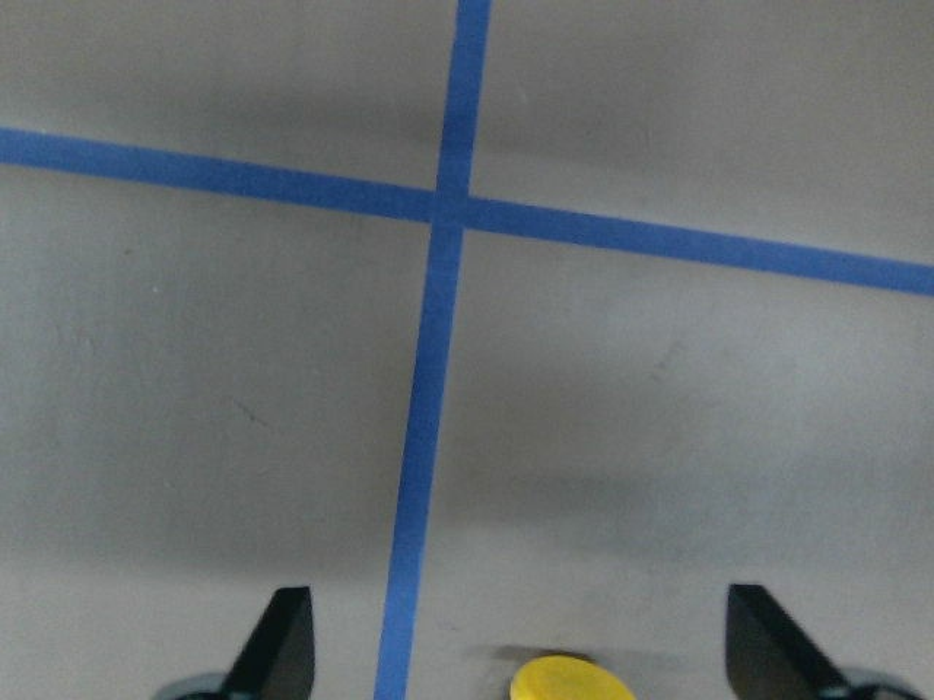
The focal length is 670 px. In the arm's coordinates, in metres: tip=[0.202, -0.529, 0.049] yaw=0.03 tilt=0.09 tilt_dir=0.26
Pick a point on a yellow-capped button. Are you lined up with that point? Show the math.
Yellow-capped button: at (549, 677)
Spot straight below the gripper: (495, 521)
Offset right in the picture ≈ 0.014 m
Offset up in the picture ≈ -0.043 m
Picture right, in the arm's axes = (cos(yaw), sin(yaw)) = (cos(0.03), sin(0.03)) = (1.000, 0.030)
Picture up, in the arm's axes = (-sin(yaw), cos(yaw)) = (-0.030, 1.000)
Move = offset right × picture right + offset up × picture up = 0.014 × (1.000, 0.030) + (-0.043) × (-0.030, 1.000) = (0.015, -0.043) m
Target = tip + move = (0.202, -0.529) + (0.015, -0.043) = (0.217, -0.572) m
Distance to move = √(0.015² + (-0.043)²) = 0.046 m
Lined up (within 0.02 m)? 0.046 ≥ 0.02, so no
